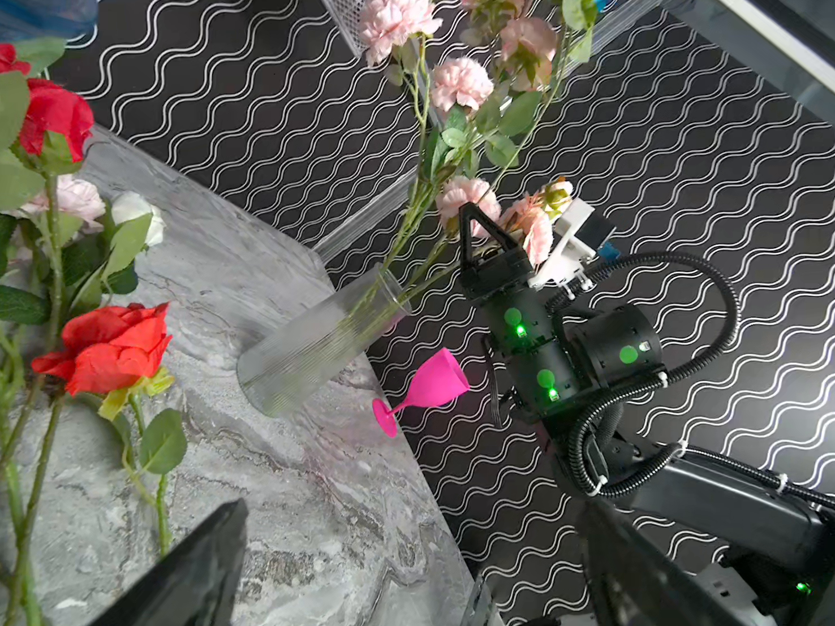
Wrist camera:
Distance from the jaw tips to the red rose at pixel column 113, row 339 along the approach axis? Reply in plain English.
Estimated 5.9in.
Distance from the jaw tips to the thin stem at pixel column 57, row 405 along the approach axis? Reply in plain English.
Estimated 5.1in.
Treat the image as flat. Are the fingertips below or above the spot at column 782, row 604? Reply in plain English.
In the image, the fingertips are above the spot at column 782, row 604.
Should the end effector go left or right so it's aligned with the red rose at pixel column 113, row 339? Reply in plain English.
The red rose at pixel column 113, row 339? left.
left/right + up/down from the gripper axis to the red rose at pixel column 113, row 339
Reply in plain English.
The gripper should go 7.6in to the left and 1.9in down.
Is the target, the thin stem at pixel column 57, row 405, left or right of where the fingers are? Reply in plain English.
The thin stem at pixel column 57, row 405? left.
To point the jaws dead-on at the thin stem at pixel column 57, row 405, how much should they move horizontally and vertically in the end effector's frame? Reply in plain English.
Go 9.0in to the left and 3.2in down.
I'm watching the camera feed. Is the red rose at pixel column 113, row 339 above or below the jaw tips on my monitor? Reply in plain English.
In the image, the red rose at pixel column 113, row 339 is above the jaw tips.
